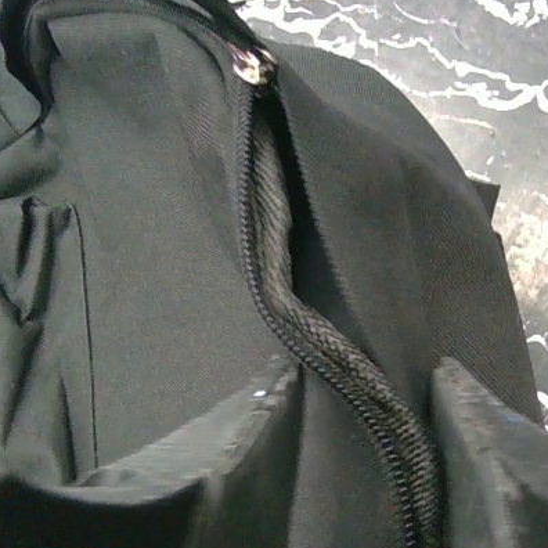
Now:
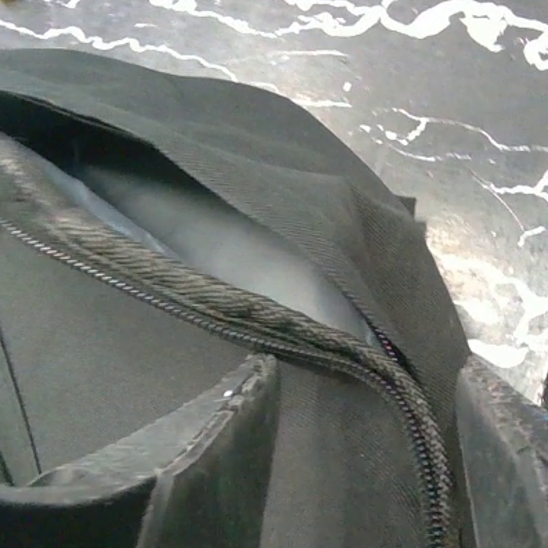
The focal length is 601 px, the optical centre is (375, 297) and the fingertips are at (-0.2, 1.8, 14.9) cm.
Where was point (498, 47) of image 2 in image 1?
out of view
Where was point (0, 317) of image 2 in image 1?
[88, 263]
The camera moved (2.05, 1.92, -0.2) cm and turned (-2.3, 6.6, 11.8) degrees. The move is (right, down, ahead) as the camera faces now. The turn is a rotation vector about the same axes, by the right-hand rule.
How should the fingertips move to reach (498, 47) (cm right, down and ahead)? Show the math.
In image 1: out of view, so can't triangulate
Depth by eye ≈ 28.9 cm
Right of the camera = (x - centre x) × depth / focal length = (498 - 375) × 28.9 / 601 = 5.9 cm
Down from the camera = (y - centre y) × depth / focal length = (47 - 297) × 28.9 / 601 = -12.0 cm
From the fingertips = (right, down, depth) - fingertips = (5.9, -12.0, 28.9) - (-0.2, 1.8, 14.9) = (6.1, -13.8, 14.0) cm
Between the fingers? no
